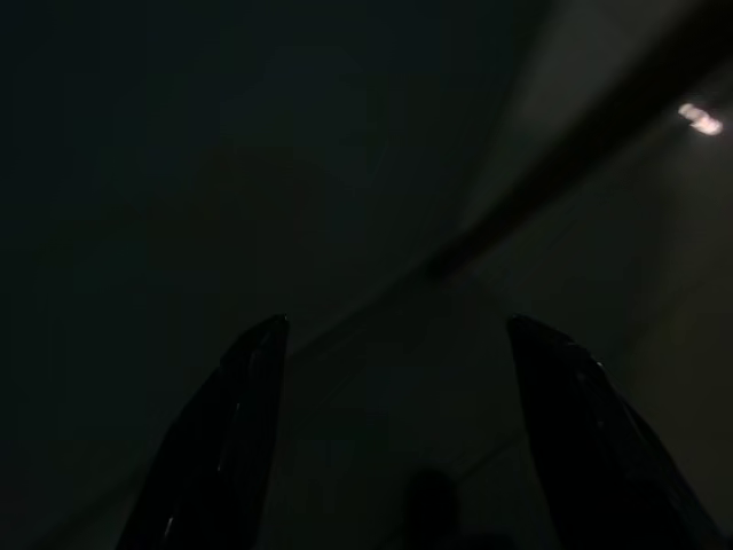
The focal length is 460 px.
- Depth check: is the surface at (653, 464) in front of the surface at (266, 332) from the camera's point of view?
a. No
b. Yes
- b
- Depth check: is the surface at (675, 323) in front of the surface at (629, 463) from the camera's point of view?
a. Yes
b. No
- b
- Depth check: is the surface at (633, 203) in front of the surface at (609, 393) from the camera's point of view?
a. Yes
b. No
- b
